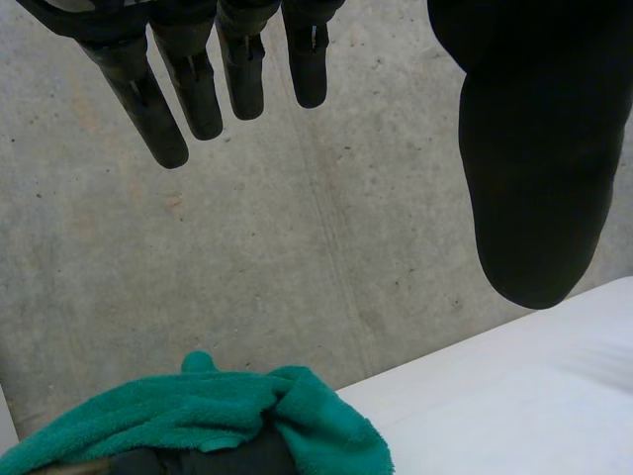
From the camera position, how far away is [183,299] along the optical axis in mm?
657

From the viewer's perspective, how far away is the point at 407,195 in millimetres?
756

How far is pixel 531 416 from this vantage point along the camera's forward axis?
471 mm

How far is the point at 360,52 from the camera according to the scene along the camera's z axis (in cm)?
73.9

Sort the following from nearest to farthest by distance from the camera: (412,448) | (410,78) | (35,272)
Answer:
(412,448)
(35,272)
(410,78)

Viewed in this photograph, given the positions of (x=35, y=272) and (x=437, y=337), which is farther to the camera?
(x=437, y=337)

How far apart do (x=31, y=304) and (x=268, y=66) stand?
558mm

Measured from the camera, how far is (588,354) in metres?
0.576

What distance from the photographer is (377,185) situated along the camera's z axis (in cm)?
74.2

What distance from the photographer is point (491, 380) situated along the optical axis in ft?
1.910

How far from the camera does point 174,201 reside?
65.7 centimetres

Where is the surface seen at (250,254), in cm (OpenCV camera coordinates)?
(-11.7, 2.5, 68.5)

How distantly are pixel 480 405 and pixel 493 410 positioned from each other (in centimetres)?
2.1

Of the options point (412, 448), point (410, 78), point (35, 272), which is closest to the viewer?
point (412, 448)

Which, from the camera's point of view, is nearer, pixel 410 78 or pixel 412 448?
pixel 412 448

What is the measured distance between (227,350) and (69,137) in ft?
1.435

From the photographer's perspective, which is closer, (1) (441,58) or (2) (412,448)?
(2) (412,448)

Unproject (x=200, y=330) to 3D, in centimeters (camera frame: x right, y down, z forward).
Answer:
(-20.0, 15.3, 66.3)

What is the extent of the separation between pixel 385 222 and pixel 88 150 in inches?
20.79

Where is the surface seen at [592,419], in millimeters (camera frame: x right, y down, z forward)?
(312, 202, 435)

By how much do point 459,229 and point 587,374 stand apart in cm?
33.9

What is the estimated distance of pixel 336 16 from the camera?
730 millimetres

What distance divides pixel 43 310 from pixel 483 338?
0.773m
